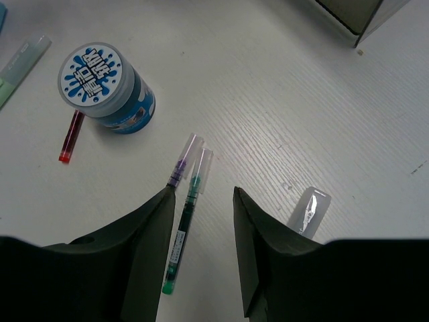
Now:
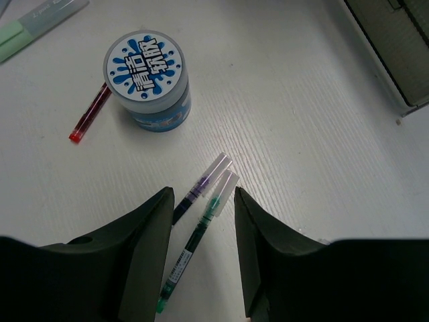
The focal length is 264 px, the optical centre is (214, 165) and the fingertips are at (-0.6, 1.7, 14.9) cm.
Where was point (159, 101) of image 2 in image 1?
[109, 100]
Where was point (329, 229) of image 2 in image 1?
[315, 176]
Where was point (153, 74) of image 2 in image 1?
[99, 79]
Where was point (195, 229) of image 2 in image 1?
[183, 209]
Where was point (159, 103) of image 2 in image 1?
[111, 102]
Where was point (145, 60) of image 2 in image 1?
[91, 69]
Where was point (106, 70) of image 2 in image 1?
[61, 88]
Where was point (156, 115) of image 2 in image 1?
[116, 115]
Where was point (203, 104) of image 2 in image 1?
[166, 95]
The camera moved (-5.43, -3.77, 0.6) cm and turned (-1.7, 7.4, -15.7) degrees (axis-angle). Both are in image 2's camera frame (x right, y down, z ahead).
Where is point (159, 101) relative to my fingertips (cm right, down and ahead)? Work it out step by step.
In image 1: (109, 100)
Lens distortion: small
Without the rotation = (109, 100) rotated by (1.7, -7.4, 15.7) degrees = (91, 55)
Shift in x = 91 − 159 = -68 px
Pixels from centre = 91 − 214 = -123 px
Depth = (focal length × move right − pixels from centre × move ahead) / shift = (264 × (-5.43) − (-123) × 0.6) / (-68) = (-1433.52 − (-73.8)) / (-68) = -1359.72 / (-68) = 20.0 cm
Right of the camera = (x − centre x) × depth / focal length = (159 − 214) × 20.0 / 264 = -4.2 cm
Down from the camera = (y − centre y) × depth / focal length = (101 − 165) × 20.0 / 264 = -4.8 cm
From the fingertips = (right, down, depth) − fingertips = (-4.2, -4.8, 20.0) − (-0.6, 1.7, 14.9) = (-3.6, -6.5, 5.1) cm
Would closing now pinch that exact spot? no
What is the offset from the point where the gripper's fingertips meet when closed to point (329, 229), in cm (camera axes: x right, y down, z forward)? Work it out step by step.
In image 1: (315, 176)
Lens distortion: small
Without the rotation = (315, 176) rotated by (1.7, -7.4, 15.7) degrees = (272, 189)
Shift in x = 272 − 329 = -57 px
Pixels from centre = 272 − 214 = 58 px
Depth = (focal length × move right − pixels from centre × move ahead) / shift = (264 × (-5.43) − 58 × 0.6) / (-57) = (-1433.52 − 34.8) / (-57) = -1468.32 / (-57) = 25.8 cm
Right of the camera ≈ 11.4 cm
Down from the camera ≈ 6.3 cm
From the fingertips = (right, down, depth) − fingertips = (11.4, 6.3, 25.8) − (-0.6, 1.7, 14.9) = (12.0, 4.6, 10.9) cm
Would closing now pinch that exact spot? no
